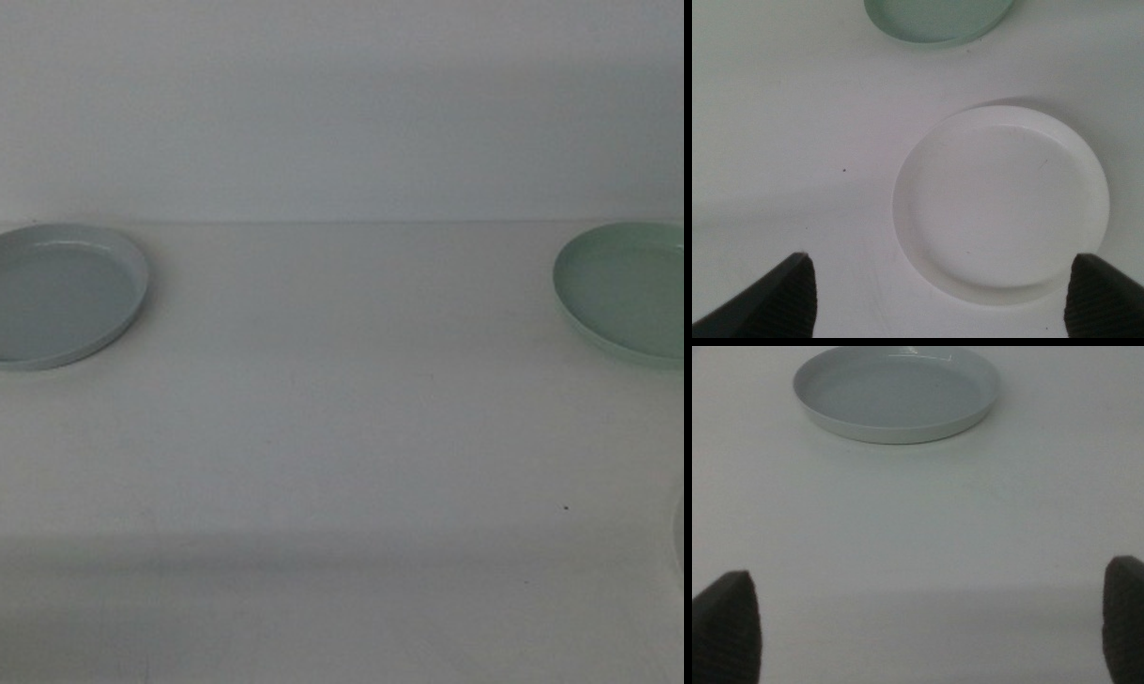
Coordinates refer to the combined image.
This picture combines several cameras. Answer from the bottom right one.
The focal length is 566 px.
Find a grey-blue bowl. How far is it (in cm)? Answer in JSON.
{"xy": [897, 388], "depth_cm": 52.9}
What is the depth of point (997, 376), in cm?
51.8
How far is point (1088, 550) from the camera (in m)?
0.341
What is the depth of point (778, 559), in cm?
33.4
